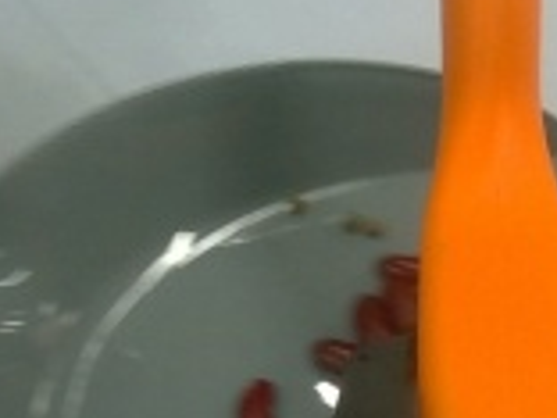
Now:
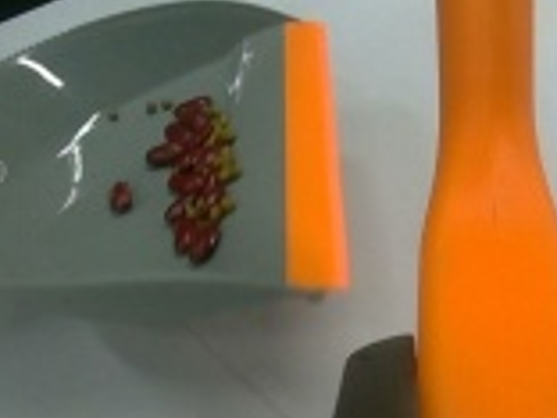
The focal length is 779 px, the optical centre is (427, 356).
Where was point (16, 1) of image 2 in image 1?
out of view
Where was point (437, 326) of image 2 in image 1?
moved
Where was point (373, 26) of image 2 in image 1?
out of view
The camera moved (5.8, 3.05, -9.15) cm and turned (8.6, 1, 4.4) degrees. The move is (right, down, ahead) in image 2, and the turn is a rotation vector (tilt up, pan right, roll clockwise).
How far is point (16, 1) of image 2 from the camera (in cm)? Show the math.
Same point in image 1: out of view, so can't triangulate
Depth ≈ 50.2 cm
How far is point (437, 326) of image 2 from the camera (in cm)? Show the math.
Same point in image 1: it moved, so can't triangulate
Depth ≈ 9.7 cm
